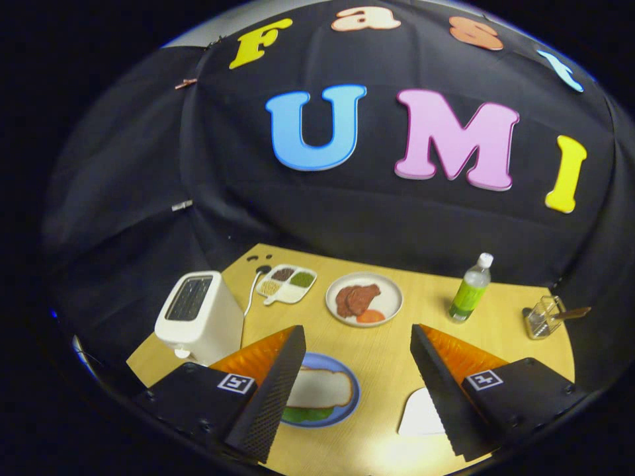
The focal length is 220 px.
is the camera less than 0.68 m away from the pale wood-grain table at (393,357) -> Yes.
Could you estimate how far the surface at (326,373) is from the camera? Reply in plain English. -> The distance between the lens and the surface at (326,373) is 0.349 m.
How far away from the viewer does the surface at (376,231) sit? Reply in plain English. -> The surface at (376,231) lies at roughly 0.689 m from the camera.
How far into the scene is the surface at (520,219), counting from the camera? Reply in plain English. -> Relative to the camera, the surface at (520,219) sits at a depth of 0.453 m.
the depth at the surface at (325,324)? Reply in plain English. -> From the viewpoint of this photo, the surface at (325,324) is 0.489 m away.
